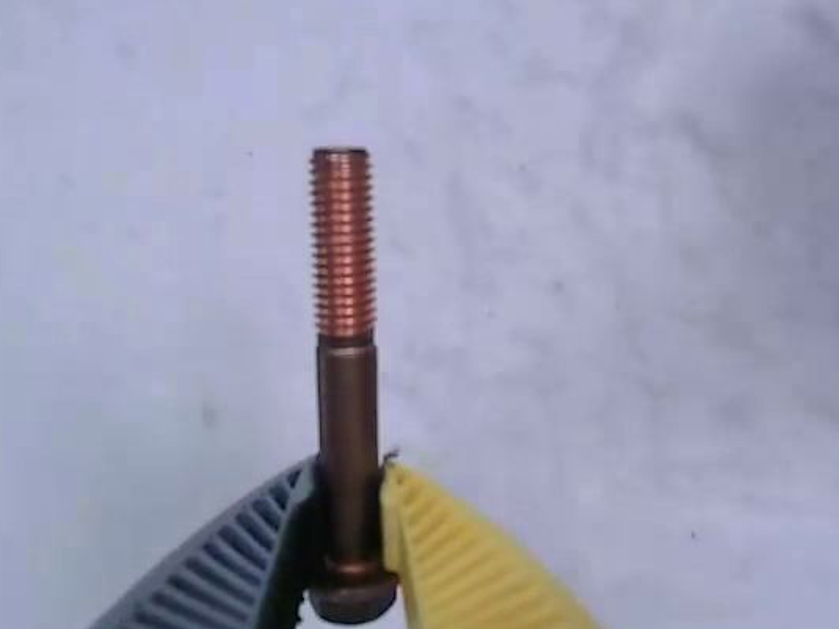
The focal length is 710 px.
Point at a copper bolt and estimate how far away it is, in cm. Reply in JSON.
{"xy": [342, 333], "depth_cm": 10.8}
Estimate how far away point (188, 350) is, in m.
0.232
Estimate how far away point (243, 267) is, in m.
0.220
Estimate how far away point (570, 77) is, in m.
0.190
